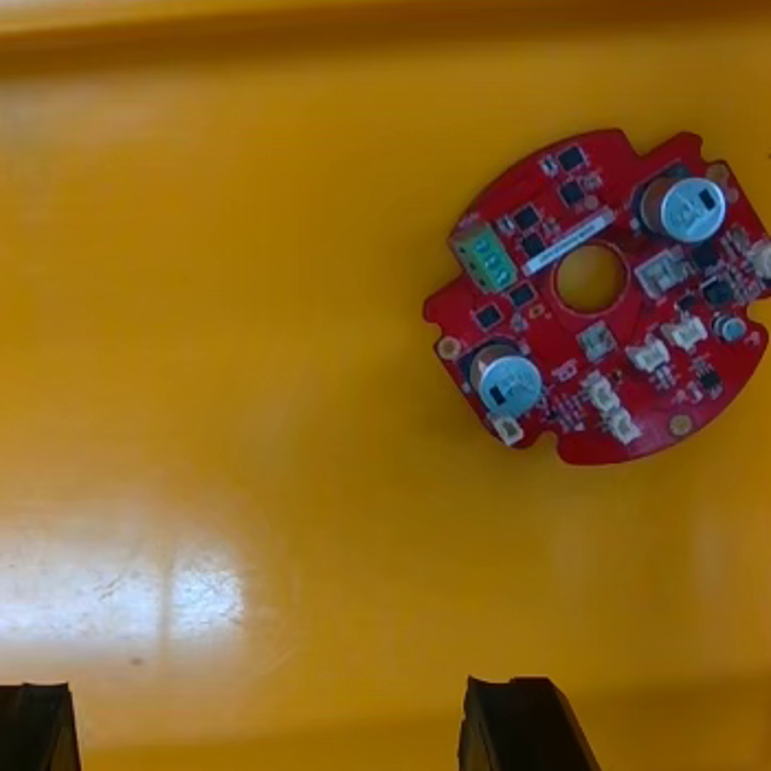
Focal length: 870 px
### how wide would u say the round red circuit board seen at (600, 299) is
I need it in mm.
91 mm

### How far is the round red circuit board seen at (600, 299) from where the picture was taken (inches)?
9.4 in

